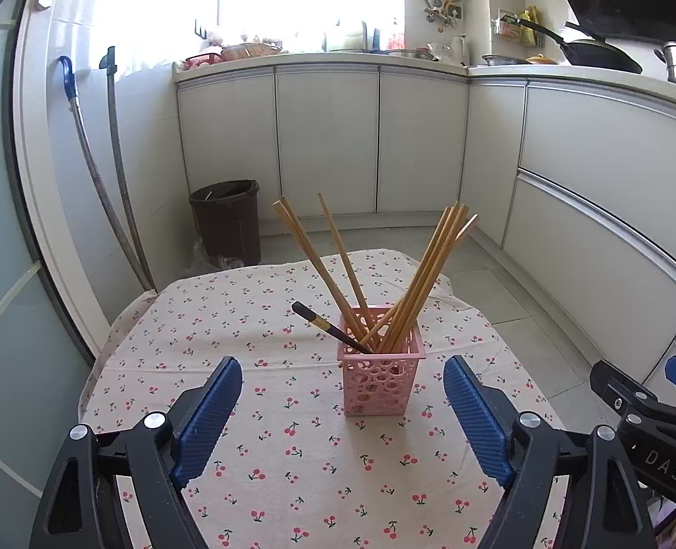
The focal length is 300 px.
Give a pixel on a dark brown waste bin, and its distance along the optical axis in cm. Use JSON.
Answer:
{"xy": [227, 219], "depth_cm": 93.3}

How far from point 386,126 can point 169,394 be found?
3.805 ft

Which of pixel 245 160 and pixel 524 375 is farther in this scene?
pixel 245 160

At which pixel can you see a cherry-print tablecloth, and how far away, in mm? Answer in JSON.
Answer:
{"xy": [267, 455], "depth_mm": 259}

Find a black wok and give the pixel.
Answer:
[599,56]

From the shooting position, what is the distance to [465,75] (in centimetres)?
96.9

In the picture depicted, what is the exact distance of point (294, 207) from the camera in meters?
1.24

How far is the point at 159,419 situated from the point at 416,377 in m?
0.33

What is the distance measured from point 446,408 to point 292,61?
116.9cm

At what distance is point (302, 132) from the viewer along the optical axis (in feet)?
3.52

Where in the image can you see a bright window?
(310, 3)

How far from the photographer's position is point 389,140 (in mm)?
1126

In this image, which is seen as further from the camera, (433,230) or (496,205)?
(433,230)

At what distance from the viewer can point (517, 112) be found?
770 millimetres

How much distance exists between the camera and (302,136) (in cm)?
108.0

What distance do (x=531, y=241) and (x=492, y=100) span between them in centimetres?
56.7

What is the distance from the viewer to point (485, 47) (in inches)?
43.65

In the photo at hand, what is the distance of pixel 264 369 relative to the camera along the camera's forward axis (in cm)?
36.1

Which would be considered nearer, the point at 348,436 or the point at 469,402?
the point at 469,402

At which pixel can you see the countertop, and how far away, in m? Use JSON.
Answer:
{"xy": [324, 58], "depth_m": 0.908}

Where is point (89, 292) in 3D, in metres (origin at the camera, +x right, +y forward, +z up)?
(-0.418, 0.367, -0.026)

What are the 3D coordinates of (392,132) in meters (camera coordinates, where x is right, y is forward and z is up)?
(0.219, 1.109, 0.584)
